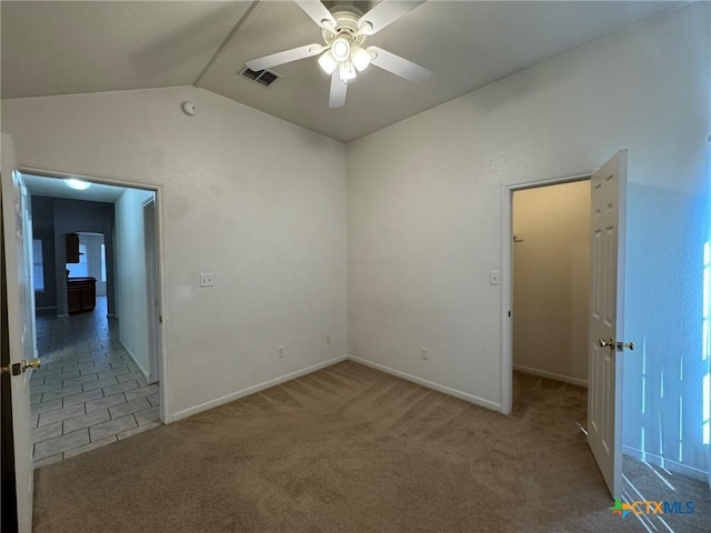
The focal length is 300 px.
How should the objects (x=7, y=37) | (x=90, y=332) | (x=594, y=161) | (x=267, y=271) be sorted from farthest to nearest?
(x=90, y=332) > (x=267, y=271) > (x=594, y=161) > (x=7, y=37)

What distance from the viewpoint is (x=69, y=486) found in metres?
1.88

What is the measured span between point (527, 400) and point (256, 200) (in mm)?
3384

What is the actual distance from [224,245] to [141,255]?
1.56 meters

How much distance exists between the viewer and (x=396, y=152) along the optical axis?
3.46 meters

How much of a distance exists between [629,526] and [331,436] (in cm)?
182

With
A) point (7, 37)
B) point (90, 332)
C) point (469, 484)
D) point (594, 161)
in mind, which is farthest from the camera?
point (90, 332)

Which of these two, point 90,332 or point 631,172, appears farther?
point 90,332

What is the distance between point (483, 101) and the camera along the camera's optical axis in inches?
108

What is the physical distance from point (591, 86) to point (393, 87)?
1502mm

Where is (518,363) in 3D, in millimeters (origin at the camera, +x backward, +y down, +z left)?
(-3723, 1208, -2023)

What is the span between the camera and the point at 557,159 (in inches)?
93.7

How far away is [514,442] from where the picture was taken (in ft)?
7.46

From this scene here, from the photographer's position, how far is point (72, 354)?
438cm

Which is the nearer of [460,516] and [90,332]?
[460,516]

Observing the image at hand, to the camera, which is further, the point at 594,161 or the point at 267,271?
the point at 267,271

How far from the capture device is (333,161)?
154 inches

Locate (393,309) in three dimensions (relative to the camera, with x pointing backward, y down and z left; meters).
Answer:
(-3.58, 0.51, -0.46)

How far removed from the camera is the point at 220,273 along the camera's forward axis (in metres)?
2.89

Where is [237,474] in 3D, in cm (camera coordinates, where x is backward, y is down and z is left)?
(-197, 137, 78)

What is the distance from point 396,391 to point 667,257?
245cm

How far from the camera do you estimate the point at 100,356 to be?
4328 mm

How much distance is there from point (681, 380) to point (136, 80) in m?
4.33
